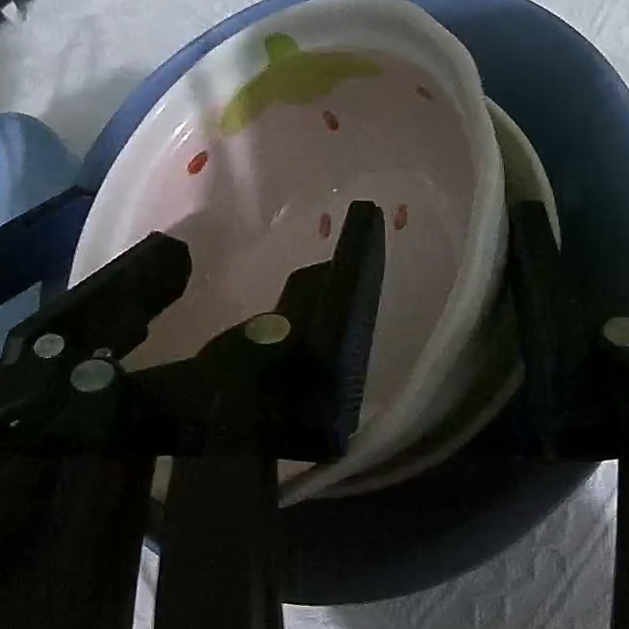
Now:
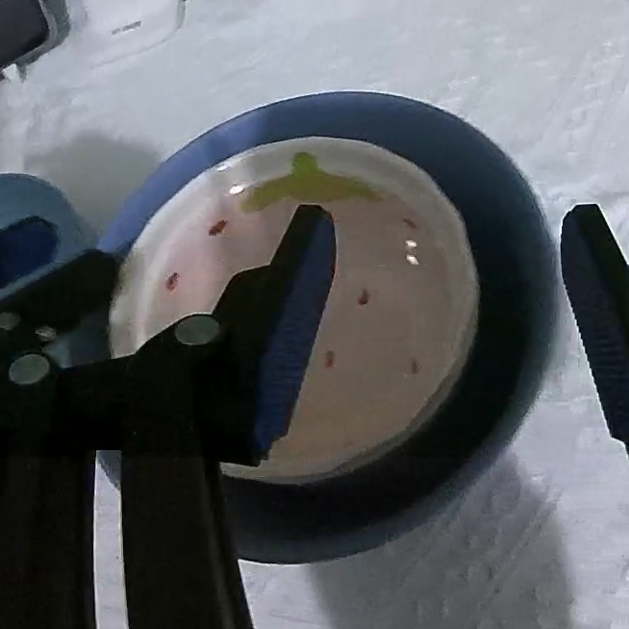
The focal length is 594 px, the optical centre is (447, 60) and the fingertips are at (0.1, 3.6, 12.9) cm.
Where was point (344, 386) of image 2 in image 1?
[389, 340]
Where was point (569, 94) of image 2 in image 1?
out of view
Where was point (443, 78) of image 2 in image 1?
out of view
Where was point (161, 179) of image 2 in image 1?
[140, 98]
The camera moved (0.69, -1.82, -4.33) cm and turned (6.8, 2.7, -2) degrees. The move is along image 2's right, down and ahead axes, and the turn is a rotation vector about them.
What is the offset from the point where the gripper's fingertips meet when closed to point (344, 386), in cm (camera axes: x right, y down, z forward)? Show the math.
In image 1: (389, 340)
Lens distortion: too large to triangulate
Depth ~ 18.0 cm
Right of the camera ~ -3.5 cm
Down from the camera ~ 11.2 cm
From the fingertips = (right, down, depth) - fingertips = (-3.5, 11.2, 18.0) - (0.1, 3.6, 12.9) = (-3.6, 7.6, 5.1) cm
Between the fingers? no
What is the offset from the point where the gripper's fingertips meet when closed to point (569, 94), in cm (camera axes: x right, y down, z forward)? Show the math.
In image 1: out of view, so can't triangulate
Depth ~ 31.1 cm
Right of the camera = (x - centre x) * depth / focal length = (569 - 447) * 31.1 / 594 = 6.4 cm
Down from the camera = (y - centre y) * depth / focal length = (94 - 60) * 31.1 / 594 = 1.8 cm
From the fingertips = (right, down, depth) - fingertips = (6.4, 1.8, 31.1) - (0.1, 3.6, 12.9) = (6.3, -1.8, 18.2) cm
Between the fingers? no
